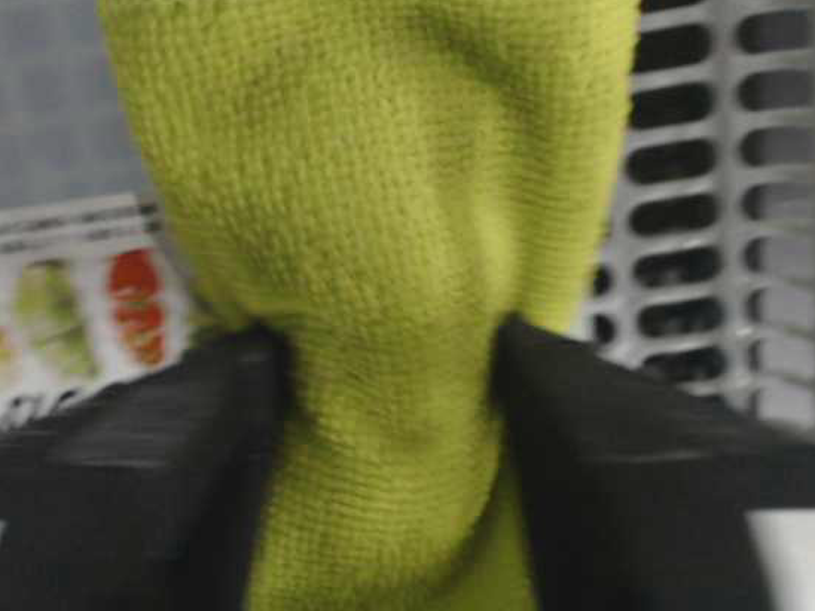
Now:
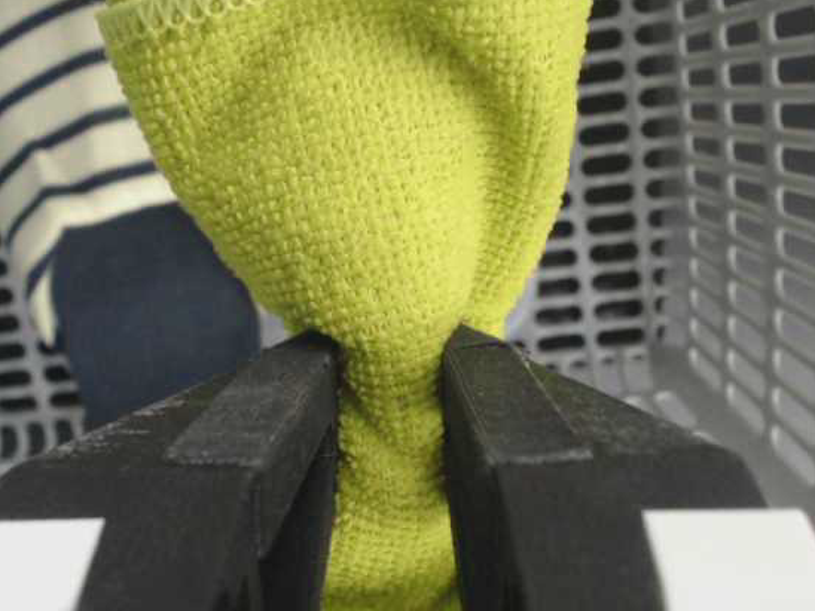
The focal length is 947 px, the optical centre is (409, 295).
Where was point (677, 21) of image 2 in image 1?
out of view
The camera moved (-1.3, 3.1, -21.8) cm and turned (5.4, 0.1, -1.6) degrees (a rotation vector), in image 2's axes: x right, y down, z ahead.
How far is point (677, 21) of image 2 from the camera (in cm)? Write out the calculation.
Match in image 1: out of view, so can't triangulate
Estimated depth: about 41.4 cm
